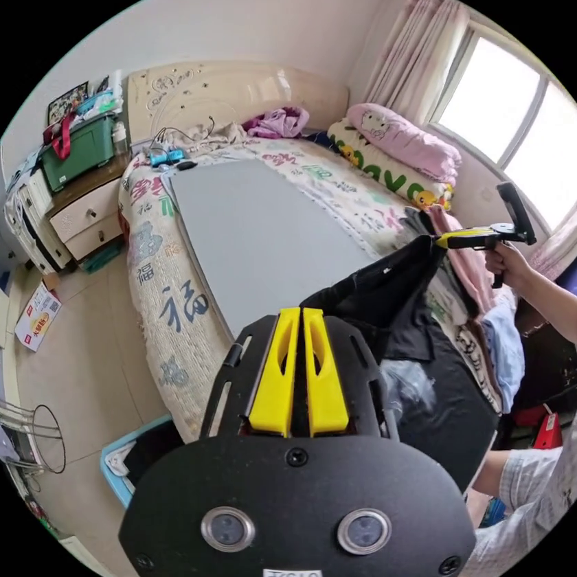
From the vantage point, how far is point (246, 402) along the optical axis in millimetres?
64

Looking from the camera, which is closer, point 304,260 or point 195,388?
point 195,388

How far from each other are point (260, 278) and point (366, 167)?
3.833 ft

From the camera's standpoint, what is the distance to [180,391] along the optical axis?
0.982 feet

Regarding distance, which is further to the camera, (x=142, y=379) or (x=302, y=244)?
(x=302, y=244)

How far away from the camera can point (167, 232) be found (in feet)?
1.664

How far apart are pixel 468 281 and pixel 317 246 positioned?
1.671 ft

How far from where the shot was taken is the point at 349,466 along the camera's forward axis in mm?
37

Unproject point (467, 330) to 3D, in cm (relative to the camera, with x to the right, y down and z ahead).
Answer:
(57.9, 12.2, 44.4)

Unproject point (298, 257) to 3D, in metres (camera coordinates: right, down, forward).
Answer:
(0.026, -0.080, 0.503)

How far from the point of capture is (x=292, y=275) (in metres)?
0.464

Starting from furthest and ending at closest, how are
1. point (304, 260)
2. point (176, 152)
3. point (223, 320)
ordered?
point (176, 152) > point (304, 260) > point (223, 320)

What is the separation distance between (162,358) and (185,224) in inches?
15.08

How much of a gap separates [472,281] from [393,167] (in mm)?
907

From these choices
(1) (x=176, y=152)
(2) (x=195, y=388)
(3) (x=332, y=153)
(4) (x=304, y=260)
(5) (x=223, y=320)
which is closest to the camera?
(2) (x=195, y=388)

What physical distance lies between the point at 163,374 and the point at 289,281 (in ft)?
1.124

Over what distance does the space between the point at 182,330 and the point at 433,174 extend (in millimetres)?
1367

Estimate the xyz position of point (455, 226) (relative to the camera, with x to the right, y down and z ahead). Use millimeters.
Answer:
(591, -239, 509)

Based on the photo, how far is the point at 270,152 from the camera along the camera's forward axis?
3.229ft

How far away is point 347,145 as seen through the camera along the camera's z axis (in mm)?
1127

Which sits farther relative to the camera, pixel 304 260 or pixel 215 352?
pixel 304 260

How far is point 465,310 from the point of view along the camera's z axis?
46.6 cm

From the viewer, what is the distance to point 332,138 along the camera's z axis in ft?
3.918
